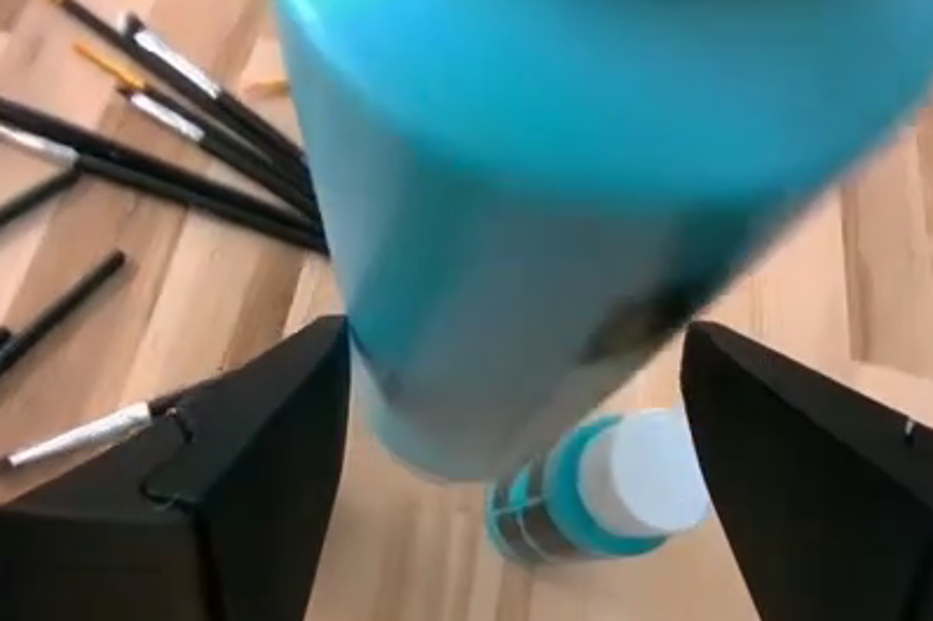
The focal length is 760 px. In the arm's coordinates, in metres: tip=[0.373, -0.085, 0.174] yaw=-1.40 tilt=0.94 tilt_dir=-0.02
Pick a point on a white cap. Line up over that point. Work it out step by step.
White cap: pixel (643, 488)
Going straight down, the gripper lands at: (523, 368)
Offset right in the picture ≈ 0.047 m
Offset up in the picture ≈ 0.000 m
Picture right, in the arm's axes = (cos(yaw), sin(yaw)) = (cos(-1.40), sin(-1.40)) = (0.170, -0.985)
Picture up, in the arm's axes = (-sin(yaw), cos(yaw)) = (0.985, 0.170)
Move = offset right * picture right + offset up * picture up = 0.047 * (0.170, -0.985) + 0.000 * (0.985, 0.170) = (0.008, -0.046) m
Goal = tip + move = (0.373, -0.085) + (0.008, -0.046) = (0.381, -0.131) m
Length of the move = sqrt(0.008^2 + (-0.046)^2) = 0.047 m
Lined up before the move (within 0.02 m)? 0.047 >= 0.02, so no
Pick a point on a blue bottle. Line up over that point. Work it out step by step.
Blue bottle: pixel (584, 104)
Going straight down, the gripper lands at: (523, 368)
Offset right in the picture ≈ -0.018 m (as if seen from straight overhead; perspective puts the point's pixel right of the landing spot)
Offset up in the picture ≈ -0.011 m (as if seen from straight overhead; perspective puts the point's pixel above the landing spot)
Picture right, in the arm's axes = (cos(yaw), sin(yaw)) = (cos(-1.40), sin(-1.40)) = (0.170, -0.985)
Picture up, in the arm's axes = (-sin(yaw), cos(yaw)) = (0.985, 0.170)
Move = offset right * picture right + offset up * picture up = -0.018 * (0.170, -0.985) + (-0.011) * (0.985, 0.170) = (-0.014, 0.016) m
Goal = tip + move = (0.373, -0.085) + (-0.014, 0.016) = (0.359, -0.069) m
Length of the move = sqrt((-0.014)^2 + 0.016^2) = 0.021 m
Lined up before the move (within 0.02 m)? 0.021 >= 0.02, so no
